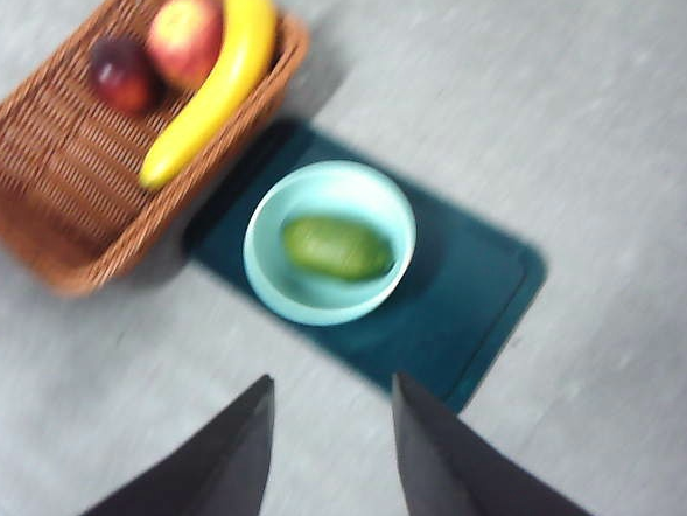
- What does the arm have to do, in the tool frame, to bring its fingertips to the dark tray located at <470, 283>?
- right 10.9cm, down 9.0cm, forward 27.4cm
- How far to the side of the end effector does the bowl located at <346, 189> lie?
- right 1.2cm
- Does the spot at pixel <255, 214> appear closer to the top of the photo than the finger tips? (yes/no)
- yes
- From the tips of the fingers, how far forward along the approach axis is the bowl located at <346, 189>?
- ~29.4cm
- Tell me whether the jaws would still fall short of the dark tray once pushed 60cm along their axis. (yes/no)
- no
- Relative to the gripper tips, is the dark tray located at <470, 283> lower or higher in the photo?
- higher
